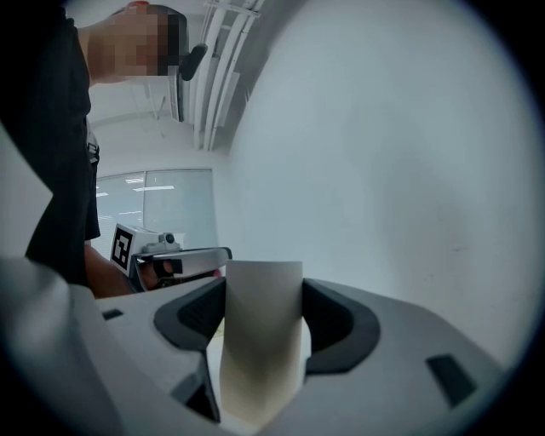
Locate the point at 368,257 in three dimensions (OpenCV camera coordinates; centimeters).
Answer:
(33.7, 14.1, 37.7)

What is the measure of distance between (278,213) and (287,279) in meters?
0.782

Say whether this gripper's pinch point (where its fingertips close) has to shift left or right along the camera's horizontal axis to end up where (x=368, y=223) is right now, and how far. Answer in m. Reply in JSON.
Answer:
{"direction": "right", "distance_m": 0.331}

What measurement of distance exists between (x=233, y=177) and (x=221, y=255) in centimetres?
184.1

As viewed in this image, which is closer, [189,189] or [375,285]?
[375,285]

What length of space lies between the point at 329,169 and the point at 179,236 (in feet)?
6.527

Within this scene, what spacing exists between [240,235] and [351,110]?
175.1cm

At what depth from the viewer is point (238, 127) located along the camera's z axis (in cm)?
150.2

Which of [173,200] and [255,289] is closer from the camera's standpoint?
[255,289]

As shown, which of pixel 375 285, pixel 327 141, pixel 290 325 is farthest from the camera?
pixel 327 141

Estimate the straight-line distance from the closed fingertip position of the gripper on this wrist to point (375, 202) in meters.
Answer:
0.426

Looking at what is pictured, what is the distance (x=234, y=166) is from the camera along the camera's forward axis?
5.775ft

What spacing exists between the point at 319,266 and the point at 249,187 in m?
0.993

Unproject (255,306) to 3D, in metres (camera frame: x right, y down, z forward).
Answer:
(-0.011, 0.060, 0.076)

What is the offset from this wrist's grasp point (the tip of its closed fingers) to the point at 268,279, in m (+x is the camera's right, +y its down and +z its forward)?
(0.005, -0.011, -0.026)

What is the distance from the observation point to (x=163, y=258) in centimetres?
13.4

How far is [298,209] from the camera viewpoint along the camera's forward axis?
0.672 meters

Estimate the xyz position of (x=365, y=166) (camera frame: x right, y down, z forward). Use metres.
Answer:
(0.310, -0.168, 0.353)

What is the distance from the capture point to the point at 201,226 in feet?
5.848

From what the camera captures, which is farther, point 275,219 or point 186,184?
point 186,184

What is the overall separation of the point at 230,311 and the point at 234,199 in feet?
6.274

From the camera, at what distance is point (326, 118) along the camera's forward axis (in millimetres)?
437

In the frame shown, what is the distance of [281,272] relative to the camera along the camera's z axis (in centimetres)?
8.3

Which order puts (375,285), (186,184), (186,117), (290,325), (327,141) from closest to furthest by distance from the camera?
1. (290,325)
2. (375,285)
3. (327,141)
4. (186,117)
5. (186,184)

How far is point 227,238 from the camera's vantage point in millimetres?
1898

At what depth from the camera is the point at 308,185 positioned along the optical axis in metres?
0.591

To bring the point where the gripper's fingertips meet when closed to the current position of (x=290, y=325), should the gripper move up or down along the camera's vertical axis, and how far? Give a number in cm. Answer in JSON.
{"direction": "down", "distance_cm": 2.5}
